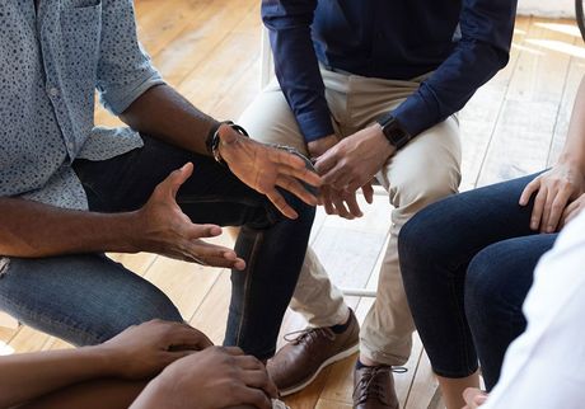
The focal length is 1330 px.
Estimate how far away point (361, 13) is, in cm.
287.0
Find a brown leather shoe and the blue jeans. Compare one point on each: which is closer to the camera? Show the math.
Brown leather shoe: pixel (312, 355), depth ≈ 302.9 cm
Blue jeans: pixel (472, 277), depth ≈ 244.0 cm
Depths: 244.0 < 302.9
Answer: blue jeans
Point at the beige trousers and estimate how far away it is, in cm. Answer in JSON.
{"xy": [402, 187], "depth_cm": 273.8}
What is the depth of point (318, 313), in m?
3.030
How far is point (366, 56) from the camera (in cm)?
292.9
